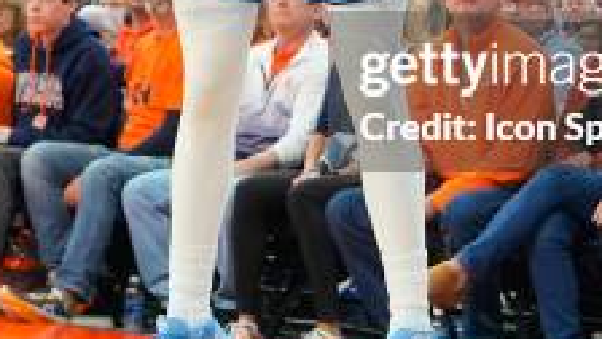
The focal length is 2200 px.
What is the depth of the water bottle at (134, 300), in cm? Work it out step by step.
Edges: (138, 276), (129, 332)
Physical size ≈ 20.7 cm
Size in the image = √((138 - 129)² + (332 - 276)²) = 57 px
Distance from the camera = focal length · physical size / size in the image = 2200 · 20.7 / 57 = 798.9 cm
